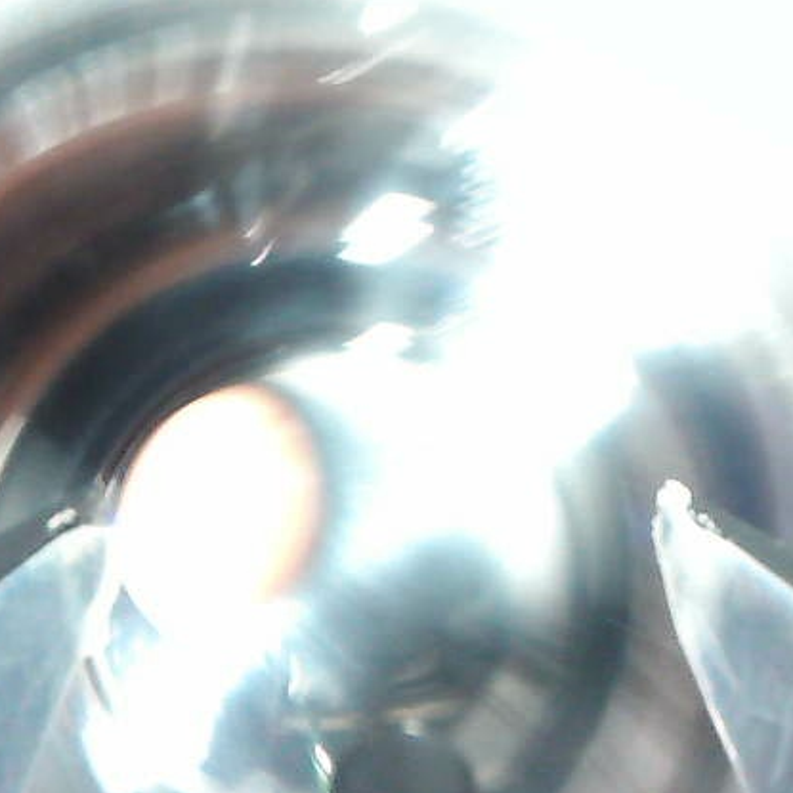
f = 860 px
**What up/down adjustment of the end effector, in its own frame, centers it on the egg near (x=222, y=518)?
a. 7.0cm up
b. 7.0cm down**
b. 7.0cm down

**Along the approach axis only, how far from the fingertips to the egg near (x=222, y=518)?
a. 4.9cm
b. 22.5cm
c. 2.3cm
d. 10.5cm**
d. 10.5cm

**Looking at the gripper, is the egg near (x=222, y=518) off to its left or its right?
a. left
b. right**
a. left

